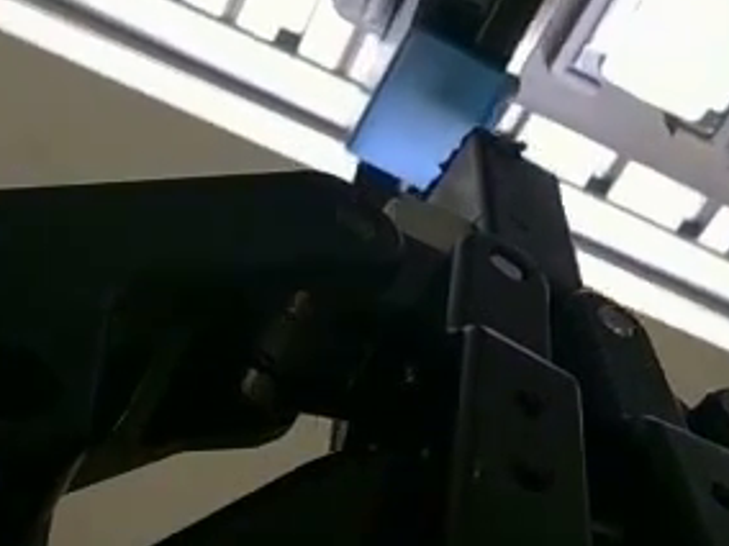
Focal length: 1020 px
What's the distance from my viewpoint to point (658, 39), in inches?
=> Estimated at 12 in.
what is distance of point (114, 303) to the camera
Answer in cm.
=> Somewhere near 9 cm.
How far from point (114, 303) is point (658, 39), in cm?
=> Around 25 cm.
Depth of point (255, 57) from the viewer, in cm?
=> Roughly 34 cm.
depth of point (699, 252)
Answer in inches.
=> About 14 in.
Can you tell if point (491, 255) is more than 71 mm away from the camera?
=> Yes.
